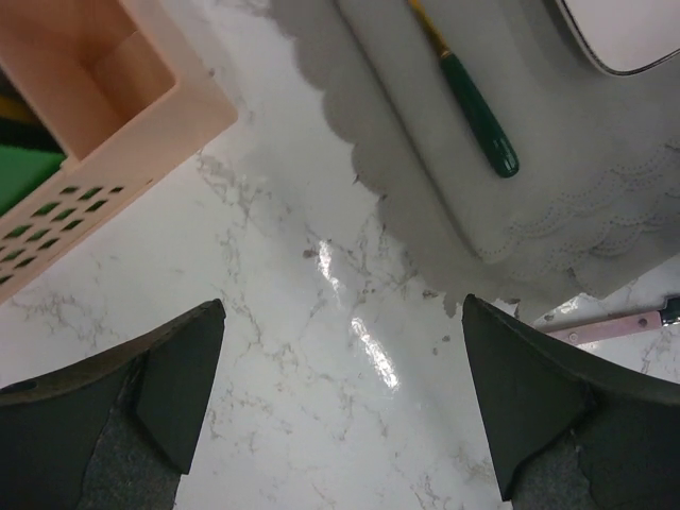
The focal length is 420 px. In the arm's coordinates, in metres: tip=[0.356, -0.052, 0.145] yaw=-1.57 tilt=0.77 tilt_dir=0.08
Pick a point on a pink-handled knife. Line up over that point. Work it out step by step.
Pink-handled knife: at (648, 321)
Where the gripper would land: (359, 261)
Gap right in the picture ≈ 0.194 m
Gap up in the picture ≈ -0.041 m
Picture right, in the arm's axes = (cos(yaw), sin(yaw)) = (cos(-1.57), sin(-1.57)) = (0.001, -1.000)
Picture up, in the arm's axes = (-sin(yaw), cos(yaw)) = (1.000, 0.001)
Move = gap right × picture right + gap up × picture up = 0.194 × (0.001, -1.000) + (-0.041) × (1.000, 0.001) = (-0.041, -0.194) m
Target = tip + move = (0.356, -0.052) + (-0.041, -0.194) = (0.315, -0.246) m
Distance to move = √((-0.041)² + (-0.194)²) = 0.198 m
Lined up already (within 0.02 m)? 0.198 ≥ 0.02, so no
